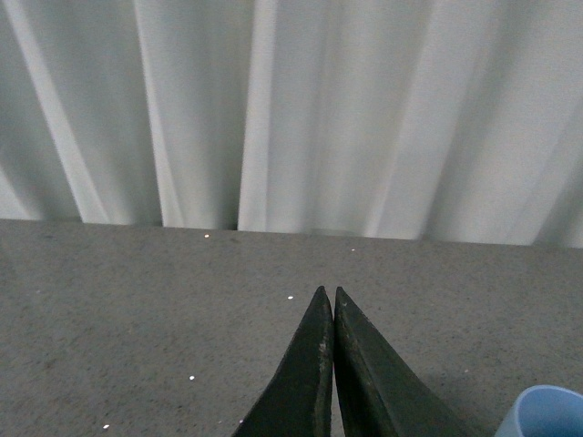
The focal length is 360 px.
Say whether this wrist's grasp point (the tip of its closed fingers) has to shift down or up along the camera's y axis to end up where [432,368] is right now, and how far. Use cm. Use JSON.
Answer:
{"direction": "down", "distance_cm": 13.4}

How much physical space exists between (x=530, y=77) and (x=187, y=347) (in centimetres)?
51.0

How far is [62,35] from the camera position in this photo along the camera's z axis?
416 millimetres

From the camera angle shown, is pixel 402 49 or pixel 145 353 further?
pixel 402 49

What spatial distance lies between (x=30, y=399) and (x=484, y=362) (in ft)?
1.526

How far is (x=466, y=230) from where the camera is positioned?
58.0 centimetres

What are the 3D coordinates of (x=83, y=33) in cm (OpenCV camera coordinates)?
(-24.7, -22.7, 42.7)

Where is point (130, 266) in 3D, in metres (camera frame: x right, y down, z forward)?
(-0.227, 0.060, 0.513)

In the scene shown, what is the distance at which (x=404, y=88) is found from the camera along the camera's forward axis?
0.454 metres

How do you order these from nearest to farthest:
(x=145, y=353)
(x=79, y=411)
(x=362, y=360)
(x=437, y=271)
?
(x=362, y=360)
(x=79, y=411)
(x=145, y=353)
(x=437, y=271)

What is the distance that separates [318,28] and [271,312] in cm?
33.5

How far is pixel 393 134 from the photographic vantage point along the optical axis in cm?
48.7

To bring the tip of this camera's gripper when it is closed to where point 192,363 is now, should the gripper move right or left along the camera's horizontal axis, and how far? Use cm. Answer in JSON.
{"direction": "left", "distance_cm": 11.3}

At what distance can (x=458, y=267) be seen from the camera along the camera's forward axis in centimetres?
53.4

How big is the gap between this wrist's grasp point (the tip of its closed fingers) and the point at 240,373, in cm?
31.1

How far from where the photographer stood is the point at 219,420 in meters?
0.334

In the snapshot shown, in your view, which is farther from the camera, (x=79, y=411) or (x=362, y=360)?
(x=79, y=411)

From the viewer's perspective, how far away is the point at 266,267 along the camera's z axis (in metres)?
0.520

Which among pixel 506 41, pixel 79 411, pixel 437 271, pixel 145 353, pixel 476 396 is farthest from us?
pixel 437 271

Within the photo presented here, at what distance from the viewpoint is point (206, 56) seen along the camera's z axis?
443mm

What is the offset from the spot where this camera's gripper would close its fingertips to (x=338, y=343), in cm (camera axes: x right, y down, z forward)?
(0.2, 0.6, -1.9)

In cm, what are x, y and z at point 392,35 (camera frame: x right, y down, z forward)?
(11.8, -21.9, 42.1)

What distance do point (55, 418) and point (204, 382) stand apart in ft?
0.444

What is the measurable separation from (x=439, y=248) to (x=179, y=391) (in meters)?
0.425

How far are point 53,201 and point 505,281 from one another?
2.326 ft

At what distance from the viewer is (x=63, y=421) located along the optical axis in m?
0.329

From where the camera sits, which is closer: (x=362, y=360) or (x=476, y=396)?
(x=362, y=360)
